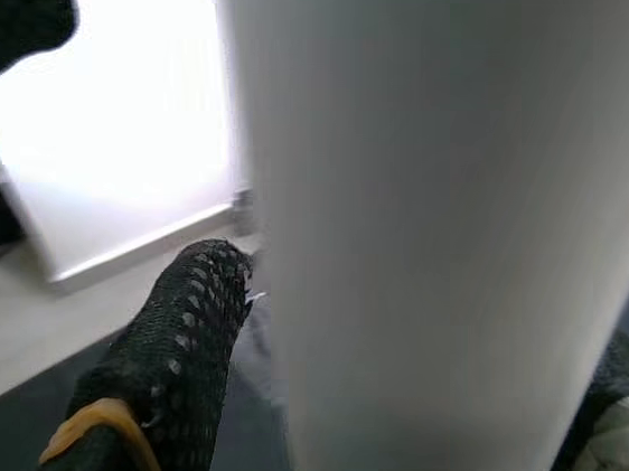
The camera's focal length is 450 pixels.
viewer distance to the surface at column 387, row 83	1.5 in
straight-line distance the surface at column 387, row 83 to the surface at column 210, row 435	2.4 in
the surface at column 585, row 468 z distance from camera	2.3 in
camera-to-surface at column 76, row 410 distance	2.1 in
